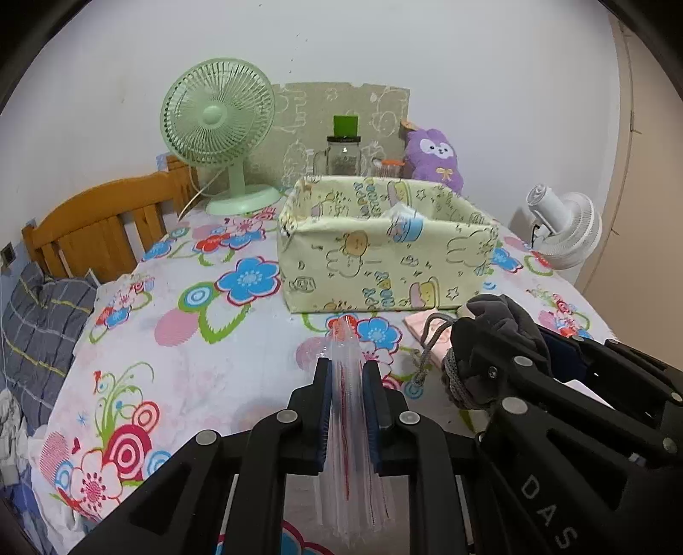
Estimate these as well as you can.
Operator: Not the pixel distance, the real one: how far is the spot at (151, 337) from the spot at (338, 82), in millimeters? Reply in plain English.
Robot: The Euclidean distance from the spot at (151, 337) to the spot at (338, 82) measures 661 mm.
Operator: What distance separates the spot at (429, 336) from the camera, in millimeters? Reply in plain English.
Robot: The spot at (429, 336) sits 226 mm from the camera.
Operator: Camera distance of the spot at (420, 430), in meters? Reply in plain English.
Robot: The spot at (420, 430) lies at roughly 0.070 m from the camera.
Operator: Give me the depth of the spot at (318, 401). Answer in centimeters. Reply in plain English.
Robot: The spot at (318, 401) has a depth from the camera of 8.7 cm.
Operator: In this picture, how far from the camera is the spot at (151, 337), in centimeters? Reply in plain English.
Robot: From the viewpoint of this photo, the spot at (151, 337) is 22.1 cm away.
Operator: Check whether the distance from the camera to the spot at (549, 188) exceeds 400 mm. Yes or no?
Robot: Yes.
